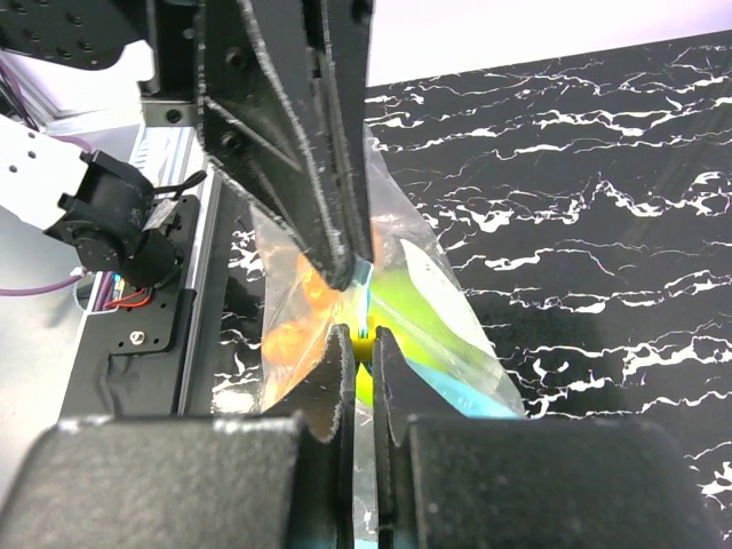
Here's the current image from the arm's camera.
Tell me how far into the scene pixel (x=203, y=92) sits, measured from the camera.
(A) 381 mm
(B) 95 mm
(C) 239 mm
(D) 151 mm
D
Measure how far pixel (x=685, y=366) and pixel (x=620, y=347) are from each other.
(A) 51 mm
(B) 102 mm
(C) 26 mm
A
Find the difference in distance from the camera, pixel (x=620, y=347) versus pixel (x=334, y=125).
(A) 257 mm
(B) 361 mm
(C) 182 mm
A
